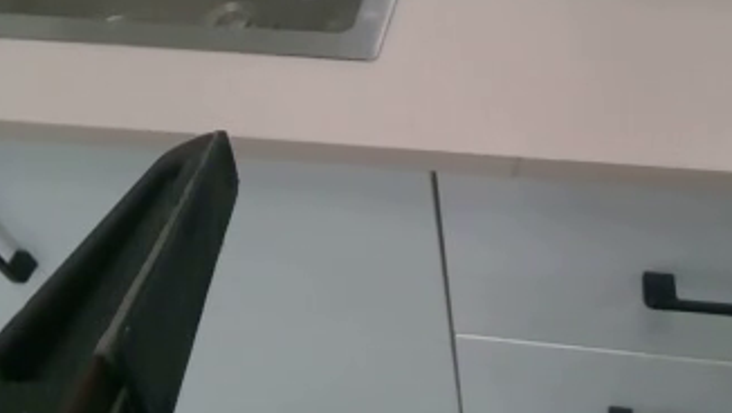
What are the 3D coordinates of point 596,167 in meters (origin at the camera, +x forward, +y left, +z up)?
(0.385, -0.124, 0.021)

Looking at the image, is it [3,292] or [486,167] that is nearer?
[486,167]

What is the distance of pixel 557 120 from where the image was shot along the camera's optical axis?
0.406m

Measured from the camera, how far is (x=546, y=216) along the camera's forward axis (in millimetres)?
452

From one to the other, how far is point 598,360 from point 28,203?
0.455 meters

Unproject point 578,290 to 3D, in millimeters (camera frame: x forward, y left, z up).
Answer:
(520, -153, -61)

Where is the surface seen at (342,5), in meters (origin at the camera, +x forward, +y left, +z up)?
(0.785, 0.024, 0.213)

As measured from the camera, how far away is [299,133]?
42.4cm

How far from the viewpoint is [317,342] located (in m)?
0.669

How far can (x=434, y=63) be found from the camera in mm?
447

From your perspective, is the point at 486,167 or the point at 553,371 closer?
the point at 486,167

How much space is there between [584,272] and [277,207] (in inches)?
8.42

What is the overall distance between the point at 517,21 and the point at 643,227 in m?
0.154

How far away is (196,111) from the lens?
17.55 inches

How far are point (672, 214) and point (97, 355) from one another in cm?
40.2

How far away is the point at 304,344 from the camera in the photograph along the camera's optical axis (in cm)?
67.4

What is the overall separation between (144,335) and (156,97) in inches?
15.04

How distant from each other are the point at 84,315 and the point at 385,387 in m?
0.655

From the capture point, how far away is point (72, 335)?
9.2 centimetres

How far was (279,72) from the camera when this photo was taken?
18.02 inches
